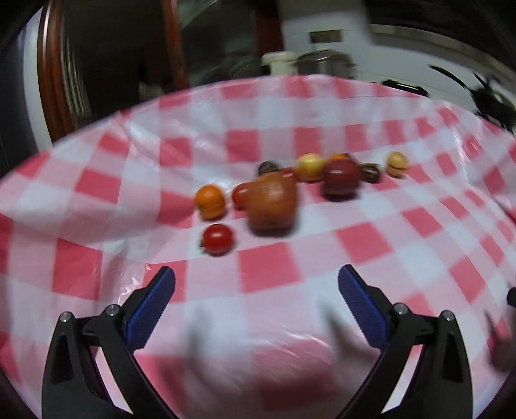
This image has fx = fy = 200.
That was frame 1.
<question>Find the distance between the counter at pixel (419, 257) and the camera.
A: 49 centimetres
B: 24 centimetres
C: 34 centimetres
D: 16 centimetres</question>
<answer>D</answer>
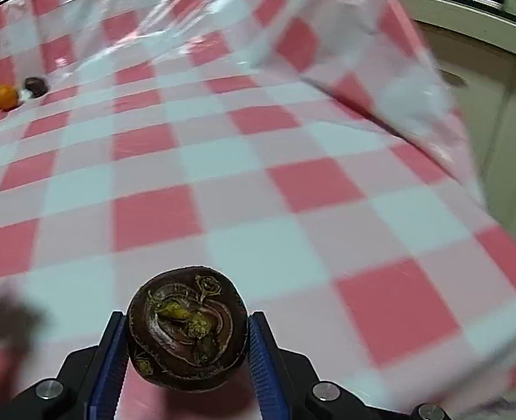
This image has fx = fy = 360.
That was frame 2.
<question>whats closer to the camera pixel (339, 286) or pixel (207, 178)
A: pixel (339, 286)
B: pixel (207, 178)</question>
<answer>A</answer>
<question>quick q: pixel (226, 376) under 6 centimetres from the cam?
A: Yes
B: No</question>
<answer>B</answer>
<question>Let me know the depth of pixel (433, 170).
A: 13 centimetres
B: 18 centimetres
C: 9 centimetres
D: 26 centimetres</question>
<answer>D</answer>
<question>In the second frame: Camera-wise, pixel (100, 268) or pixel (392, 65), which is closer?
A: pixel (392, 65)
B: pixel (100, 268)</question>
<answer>B</answer>
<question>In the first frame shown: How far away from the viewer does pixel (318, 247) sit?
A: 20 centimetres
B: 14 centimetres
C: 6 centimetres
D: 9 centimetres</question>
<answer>A</answer>
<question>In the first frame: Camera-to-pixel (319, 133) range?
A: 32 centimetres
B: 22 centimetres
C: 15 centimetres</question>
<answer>A</answer>
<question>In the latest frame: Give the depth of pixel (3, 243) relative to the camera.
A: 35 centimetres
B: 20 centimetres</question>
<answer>B</answer>
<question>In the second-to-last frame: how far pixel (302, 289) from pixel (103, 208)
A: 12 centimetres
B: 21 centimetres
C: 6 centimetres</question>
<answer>B</answer>
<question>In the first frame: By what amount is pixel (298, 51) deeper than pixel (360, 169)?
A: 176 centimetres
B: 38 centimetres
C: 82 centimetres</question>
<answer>C</answer>
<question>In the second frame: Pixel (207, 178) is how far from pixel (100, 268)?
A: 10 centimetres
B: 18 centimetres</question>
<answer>A</answer>
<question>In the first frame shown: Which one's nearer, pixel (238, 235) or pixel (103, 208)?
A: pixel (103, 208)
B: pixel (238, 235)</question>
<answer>A</answer>
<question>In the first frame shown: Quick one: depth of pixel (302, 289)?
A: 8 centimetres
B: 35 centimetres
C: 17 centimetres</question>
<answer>C</answer>
